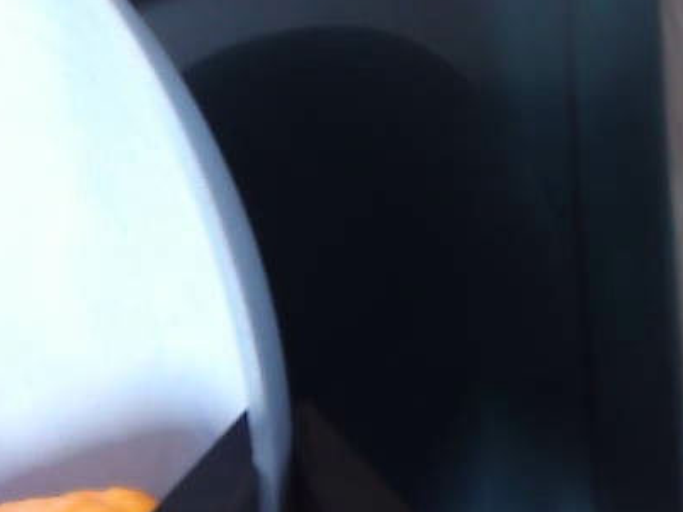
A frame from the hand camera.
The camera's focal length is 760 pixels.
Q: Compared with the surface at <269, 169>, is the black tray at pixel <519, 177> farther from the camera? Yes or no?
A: No.
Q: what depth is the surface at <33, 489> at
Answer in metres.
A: 0.166 m.
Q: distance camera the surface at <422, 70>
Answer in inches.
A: 5.6 in.
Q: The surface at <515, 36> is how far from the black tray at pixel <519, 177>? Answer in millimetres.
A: 24 mm.
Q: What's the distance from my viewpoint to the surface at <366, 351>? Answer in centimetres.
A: 14.9 cm.
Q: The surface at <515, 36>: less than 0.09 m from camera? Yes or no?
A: No.
